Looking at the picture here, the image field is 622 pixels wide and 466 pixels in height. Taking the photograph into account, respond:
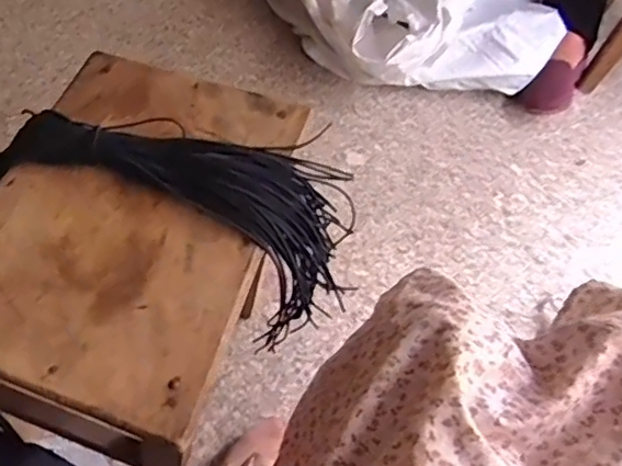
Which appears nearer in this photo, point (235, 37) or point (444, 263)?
point (444, 263)

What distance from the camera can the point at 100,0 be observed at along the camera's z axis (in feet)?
4.12

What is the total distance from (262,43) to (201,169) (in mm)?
860

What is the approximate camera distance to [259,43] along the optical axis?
1276 millimetres

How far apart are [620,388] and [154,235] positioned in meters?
0.35

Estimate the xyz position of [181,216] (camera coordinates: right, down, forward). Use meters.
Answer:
(-0.107, -0.014, 0.491)

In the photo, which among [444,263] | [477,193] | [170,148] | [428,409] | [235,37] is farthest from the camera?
[235,37]

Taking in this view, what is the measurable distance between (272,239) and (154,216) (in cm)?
9.8

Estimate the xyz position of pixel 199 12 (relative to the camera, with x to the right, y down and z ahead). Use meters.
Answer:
(-0.243, -0.479, 1.284)

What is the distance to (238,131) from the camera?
1.829 feet

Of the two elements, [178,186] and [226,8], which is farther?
[226,8]

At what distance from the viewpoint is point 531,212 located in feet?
3.73

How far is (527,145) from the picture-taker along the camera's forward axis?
1256 millimetres

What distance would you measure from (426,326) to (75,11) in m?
1.08

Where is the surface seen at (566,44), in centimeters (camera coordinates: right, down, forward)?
(51.1, -39.0, 134.9)

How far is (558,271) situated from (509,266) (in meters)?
0.08

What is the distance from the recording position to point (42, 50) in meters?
1.14

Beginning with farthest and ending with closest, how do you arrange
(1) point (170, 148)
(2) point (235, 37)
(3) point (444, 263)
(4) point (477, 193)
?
(2) point (235, 37) > (4) point (477, 193) > (3) point (444, 263) > (1) point (170, 148)

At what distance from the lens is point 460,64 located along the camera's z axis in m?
1.24

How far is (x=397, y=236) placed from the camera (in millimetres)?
1057

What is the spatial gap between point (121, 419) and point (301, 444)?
185 millimetres

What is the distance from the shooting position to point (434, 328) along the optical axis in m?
0.48

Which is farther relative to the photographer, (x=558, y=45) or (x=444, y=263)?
(x=558, y=45)
